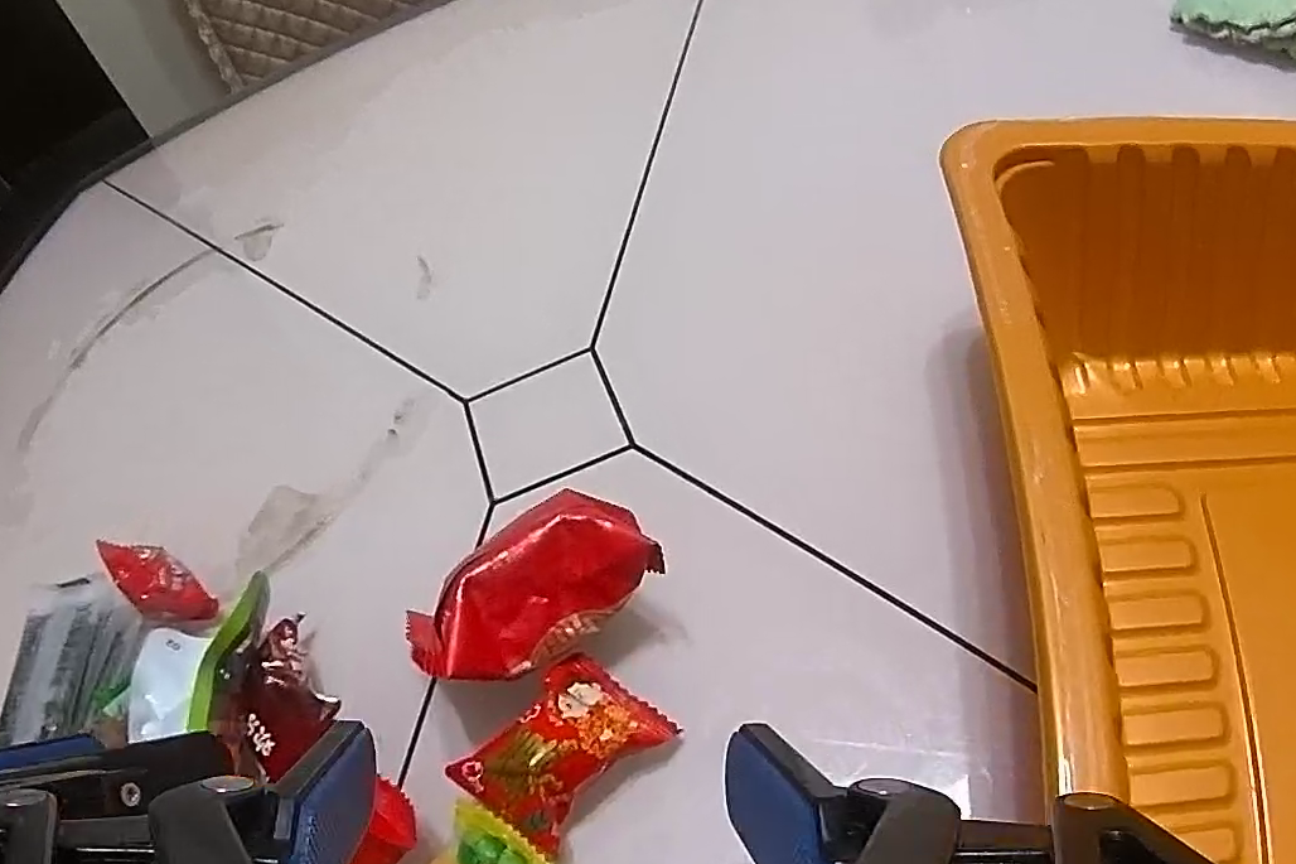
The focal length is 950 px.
If I'm looking through this camera, how far away is the orange tray at [1276, 352]?
Its depth is about 213 mm.
Across, is the small red wrapper at [567, 563] bigger than 20 mm? Answer yes or no.
Yes.
Could you tell me how long the small red wrapper at [567, 563] is in the real world?
Roughly 60 mm.
How far do you reckon the orange tray at [1276, 352] is from the small red wrapper at [567, 563]?
Around 217 mm, point to point.
